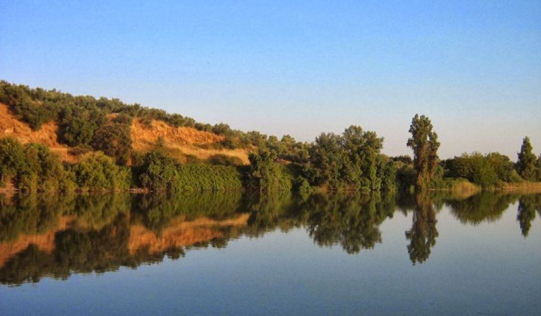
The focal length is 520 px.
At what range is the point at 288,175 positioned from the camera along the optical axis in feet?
178

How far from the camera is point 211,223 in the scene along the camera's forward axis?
24.2 metres

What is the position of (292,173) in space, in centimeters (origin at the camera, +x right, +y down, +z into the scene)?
(234, 162, 5575)

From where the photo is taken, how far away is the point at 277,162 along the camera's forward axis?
5834 centimetres

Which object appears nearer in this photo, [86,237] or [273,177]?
[86,237]

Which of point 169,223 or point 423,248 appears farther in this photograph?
point 169,223

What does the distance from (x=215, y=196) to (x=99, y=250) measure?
26.2m

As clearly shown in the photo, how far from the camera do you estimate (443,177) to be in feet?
222

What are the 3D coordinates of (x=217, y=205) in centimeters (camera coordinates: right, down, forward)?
(-348, 310, 3409)

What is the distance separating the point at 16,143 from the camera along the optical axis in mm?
37875

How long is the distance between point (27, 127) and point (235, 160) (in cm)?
2051

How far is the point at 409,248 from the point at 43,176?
30266 millimetres

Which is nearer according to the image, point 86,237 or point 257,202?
point 86,237

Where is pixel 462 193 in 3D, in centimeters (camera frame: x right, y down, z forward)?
(2169, 403, 5866)

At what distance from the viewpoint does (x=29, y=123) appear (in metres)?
47.9

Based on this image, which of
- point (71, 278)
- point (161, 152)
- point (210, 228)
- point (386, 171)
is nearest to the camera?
point (71, 278)

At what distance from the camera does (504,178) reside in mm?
72625

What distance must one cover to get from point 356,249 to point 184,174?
3192cm

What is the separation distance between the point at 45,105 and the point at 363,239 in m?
39.9

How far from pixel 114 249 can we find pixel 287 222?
10.6 metres

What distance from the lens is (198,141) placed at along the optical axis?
198ft

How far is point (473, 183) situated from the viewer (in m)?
67.7

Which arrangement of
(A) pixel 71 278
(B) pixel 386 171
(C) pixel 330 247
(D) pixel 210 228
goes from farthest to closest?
(B) pixel 386 171
(D) pixel 210 228
(C) pixel 330 247
(A) pixel 71 278
